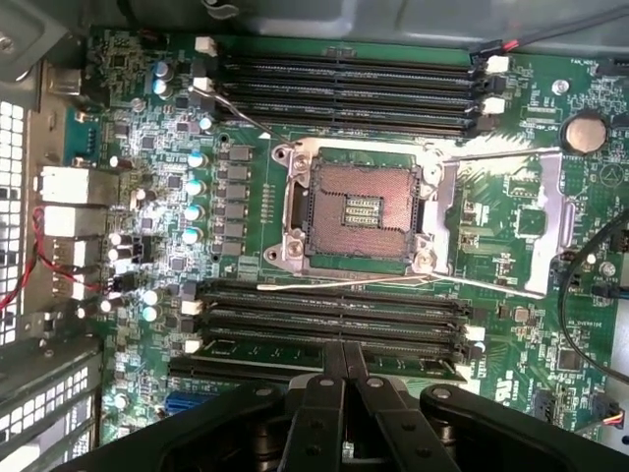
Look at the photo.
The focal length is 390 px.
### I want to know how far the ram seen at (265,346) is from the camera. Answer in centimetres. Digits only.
21.0

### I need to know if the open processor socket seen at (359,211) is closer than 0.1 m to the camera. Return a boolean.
false

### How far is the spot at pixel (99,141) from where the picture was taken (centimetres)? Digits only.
21.7

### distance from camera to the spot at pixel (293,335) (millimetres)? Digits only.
217

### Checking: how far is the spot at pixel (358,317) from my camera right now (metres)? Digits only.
0.211

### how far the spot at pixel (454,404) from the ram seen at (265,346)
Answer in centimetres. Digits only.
13.0

